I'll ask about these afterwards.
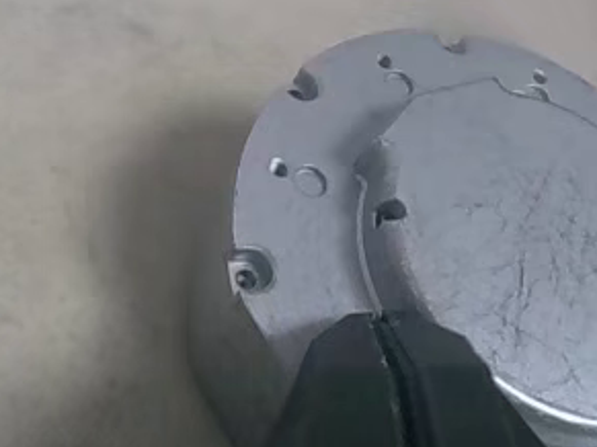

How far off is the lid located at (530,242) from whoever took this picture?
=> 118mm
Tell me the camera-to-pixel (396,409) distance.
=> 72mm
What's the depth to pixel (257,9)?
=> 202mm
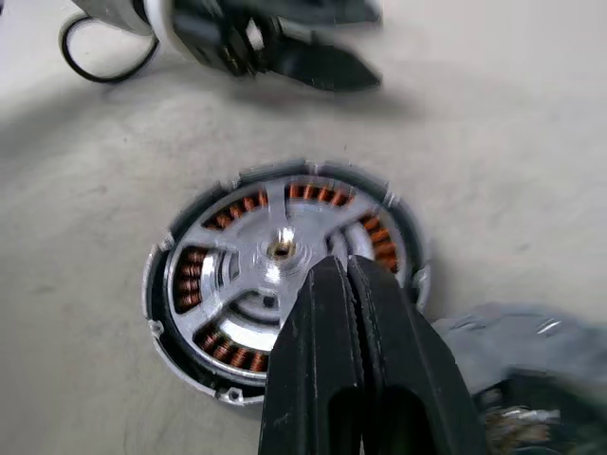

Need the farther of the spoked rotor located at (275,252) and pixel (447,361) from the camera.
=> The spoked rotor located at (275,252)
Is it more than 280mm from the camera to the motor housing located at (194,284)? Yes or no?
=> No
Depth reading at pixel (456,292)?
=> 133mm
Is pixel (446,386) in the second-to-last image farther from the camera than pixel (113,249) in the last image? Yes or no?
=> No
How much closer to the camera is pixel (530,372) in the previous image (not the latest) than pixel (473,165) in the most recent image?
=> 65mm
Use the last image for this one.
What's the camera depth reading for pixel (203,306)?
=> 124mm
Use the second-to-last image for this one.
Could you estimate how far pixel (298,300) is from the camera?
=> 103mm
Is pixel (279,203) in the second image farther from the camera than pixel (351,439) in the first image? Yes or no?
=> Yes
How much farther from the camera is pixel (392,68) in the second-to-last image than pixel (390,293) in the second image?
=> 61mm
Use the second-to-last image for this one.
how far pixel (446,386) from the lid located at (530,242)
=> 49mm
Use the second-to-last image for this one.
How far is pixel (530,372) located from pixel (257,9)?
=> 126mm
